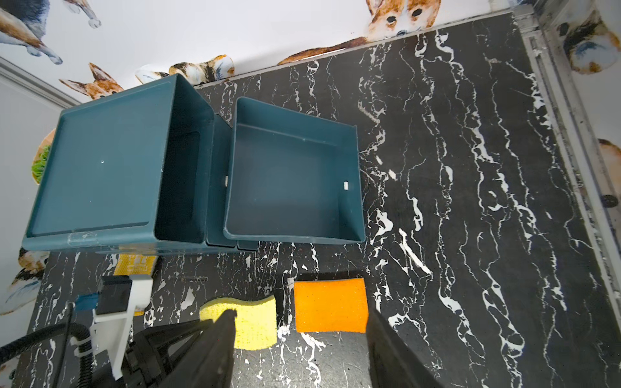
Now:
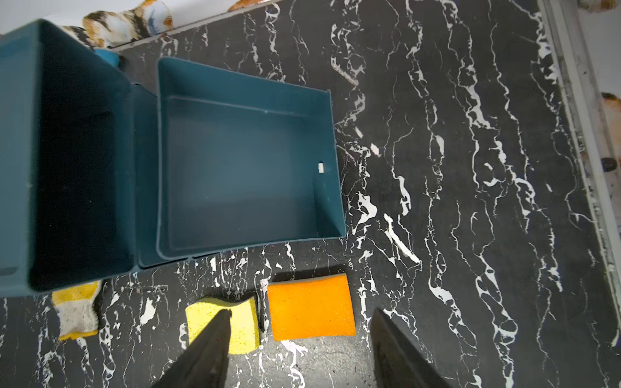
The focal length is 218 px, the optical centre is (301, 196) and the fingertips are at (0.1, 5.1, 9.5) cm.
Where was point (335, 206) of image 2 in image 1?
[356, 216]
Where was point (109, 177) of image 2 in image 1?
[191, 176]
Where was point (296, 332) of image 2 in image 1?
[316, 325]
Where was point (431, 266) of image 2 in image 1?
[441, 277]
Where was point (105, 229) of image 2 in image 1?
[183, 214]
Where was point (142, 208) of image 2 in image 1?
[212, 201]
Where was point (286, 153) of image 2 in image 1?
[318, 172]
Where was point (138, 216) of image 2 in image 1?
[209, 206]
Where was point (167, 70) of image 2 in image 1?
[241, 106]
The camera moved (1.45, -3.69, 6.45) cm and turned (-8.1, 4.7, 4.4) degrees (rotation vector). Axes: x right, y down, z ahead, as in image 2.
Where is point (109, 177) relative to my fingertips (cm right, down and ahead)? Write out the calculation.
In image 1: (191, 176)
Lens distortion: small
Without the rotation = (191, 176) rotated by (8.1, -4.7, -4.4) degrees = (162, 153)
Parallax in x = 162 - 109 = 53 px
Pixels from centre = 162 - 301 = -139 px
Depth = (focal length · move right - pixels from centre · move ahead) / parallax = (218 · 1.45 - (-139) · 6.45) / 53 = (316.1 - (-896.55)) / 53 = 1212.65 / 53 = 22.9 cm
Right of the camera = (x - centre x) · depth / focal length = (109 - 301) · 22.9 / 218 = -20.2 cm
Down from the camera = (y - centre y) · depth / focal length = (177 - 196) · 22.9 / 218 = -2.0 cm
Offset = (right, down, depth) - fingertips = (-20.2, -2.0, 22.9) - (0.1, 5.1, 9.5) = (-20.3, -7.1, 13.4) cm
Between the fingers? no
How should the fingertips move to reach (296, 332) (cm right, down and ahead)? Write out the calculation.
In image 1: (316, 325)
Lens distortion: small
Without the rotation = (316, 325) rotated by (8.1, -4.7, -4.4) degrees = (306, 285)
Parallax in y = 285 - 332 = -47 px
Pixels from centre = 285 - 196 = 89 px
Depth = (focal length · move down - pixels from centre · move ahead) / parallax = (218 · (-3.69) - 89 · 6.45) / (-47) = (-804.42 - 574.05) / (-47) = -1378.47 / (-47) = 29.3 cm
Right of the camera ≈ -0.7 cm
Down from the camera ≈ 17.0 cm
Offset = (right, down, depth) - fingertips = (-0.7, 17.0, 29.3) - (0.1, 5.1, 9.5) = (-0.8, 11.9, 19.8) cm
Between the fingers? no
